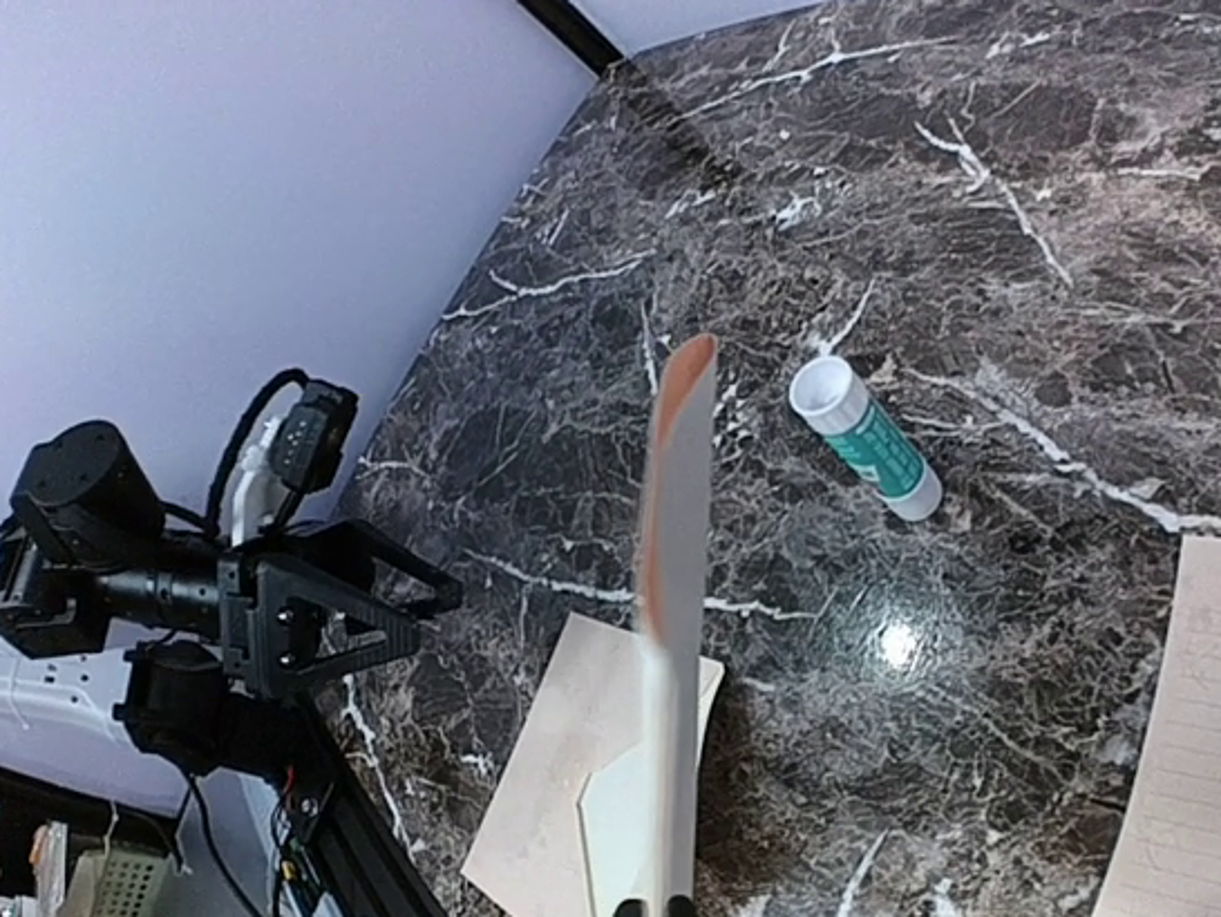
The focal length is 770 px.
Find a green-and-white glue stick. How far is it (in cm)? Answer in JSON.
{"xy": [830, 392], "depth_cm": 24.3}
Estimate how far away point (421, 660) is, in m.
0.499
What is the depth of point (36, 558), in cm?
33.5
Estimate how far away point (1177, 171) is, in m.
0.269
